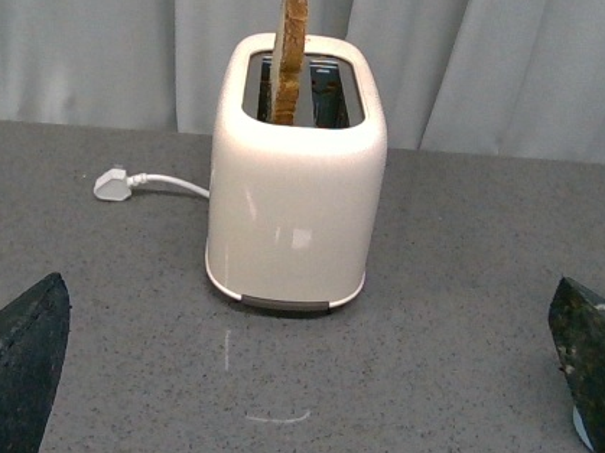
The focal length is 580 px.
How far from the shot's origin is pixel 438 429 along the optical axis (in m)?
0.419

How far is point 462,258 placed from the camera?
57.4cm

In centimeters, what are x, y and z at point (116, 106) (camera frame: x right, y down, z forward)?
(-23.7, -15.3, 70.8)

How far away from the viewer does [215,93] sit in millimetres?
691

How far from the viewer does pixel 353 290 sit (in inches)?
19.10

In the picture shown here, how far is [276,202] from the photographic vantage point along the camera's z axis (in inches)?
16.36

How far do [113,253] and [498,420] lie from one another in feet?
1.139

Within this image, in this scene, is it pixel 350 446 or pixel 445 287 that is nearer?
pixel 350 446

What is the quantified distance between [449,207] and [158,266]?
32.3 cm

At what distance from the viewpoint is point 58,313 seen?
0.092 m

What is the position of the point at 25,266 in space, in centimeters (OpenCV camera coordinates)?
(-24.9, 3.6, 50.0)

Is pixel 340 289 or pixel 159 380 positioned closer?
pixel 159 380

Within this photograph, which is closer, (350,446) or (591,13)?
(350,446)

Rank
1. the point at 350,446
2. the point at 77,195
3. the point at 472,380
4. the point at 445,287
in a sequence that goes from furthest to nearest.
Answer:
the point at 77,195
the point at 445,287
the point at 472,380
the point at 350,446

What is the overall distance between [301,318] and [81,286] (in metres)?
0.190

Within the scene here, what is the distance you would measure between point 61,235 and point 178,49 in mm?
263

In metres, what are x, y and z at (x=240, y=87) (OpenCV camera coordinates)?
(-0.050, -0.111, 0.450)

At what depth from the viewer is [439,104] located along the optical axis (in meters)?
0.697

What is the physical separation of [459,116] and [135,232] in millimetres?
411

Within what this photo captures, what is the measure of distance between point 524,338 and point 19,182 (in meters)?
0.520

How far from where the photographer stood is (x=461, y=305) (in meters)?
0.521

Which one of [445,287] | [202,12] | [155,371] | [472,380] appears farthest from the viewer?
[202,12]

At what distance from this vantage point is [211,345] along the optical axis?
45.2 centimetres
